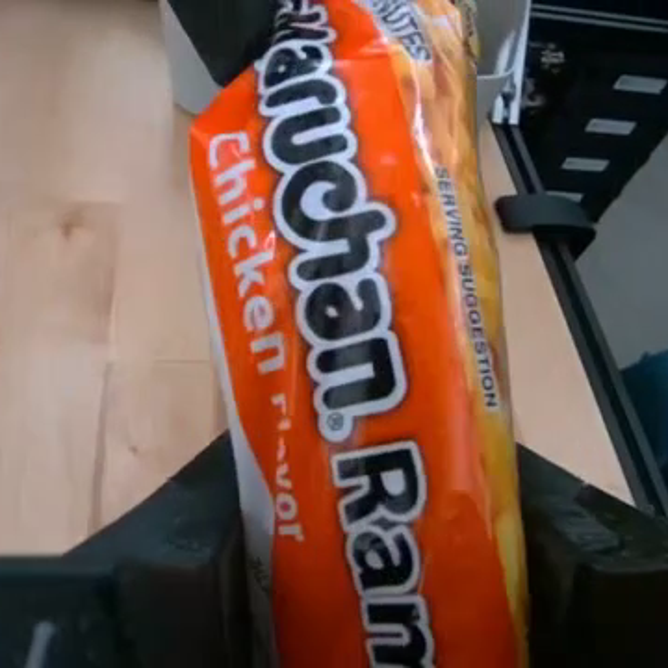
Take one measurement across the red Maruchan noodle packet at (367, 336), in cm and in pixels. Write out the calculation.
Physical size ≈ 3.3 cm
Endpoints: (217, 351), (499, 323)
Size in the image = √((499 − 217)² + (351 − 323)²) = 283 px
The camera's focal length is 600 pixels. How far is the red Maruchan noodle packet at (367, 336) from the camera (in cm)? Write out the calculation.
Distance from the camera = focal length × physical size / size in the image = 600 × 3.3 / 283 = 7.0 cm
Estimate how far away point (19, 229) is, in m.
0.296
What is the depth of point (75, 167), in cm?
32.4
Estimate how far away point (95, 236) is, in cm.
30.0
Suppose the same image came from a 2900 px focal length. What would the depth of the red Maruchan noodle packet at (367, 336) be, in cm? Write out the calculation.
Distance from the camera = focal length × physical size / size in the image = 2900 × 3.3 / 283 = 33.8 cm
